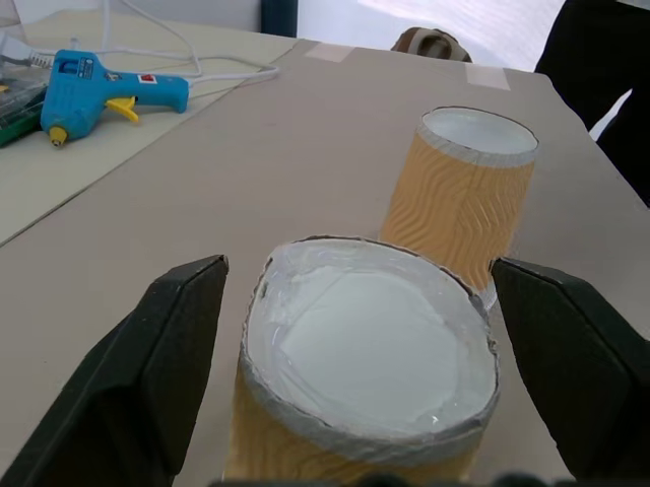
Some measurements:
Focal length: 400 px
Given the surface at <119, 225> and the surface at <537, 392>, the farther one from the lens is the surface at <119, 225>.
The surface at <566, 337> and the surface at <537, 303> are 1.0cm apart.
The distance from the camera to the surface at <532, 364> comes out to 8.4cm.
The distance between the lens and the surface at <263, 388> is 7.0cm.
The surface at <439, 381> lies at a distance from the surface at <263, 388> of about 3.2cm.
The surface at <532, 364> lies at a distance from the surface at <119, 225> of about 22.2cm.
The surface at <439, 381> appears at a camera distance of 7.4cm.
